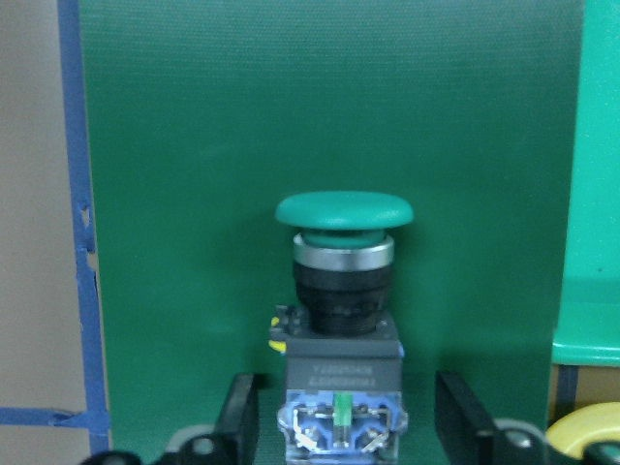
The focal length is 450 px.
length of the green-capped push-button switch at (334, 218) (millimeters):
41
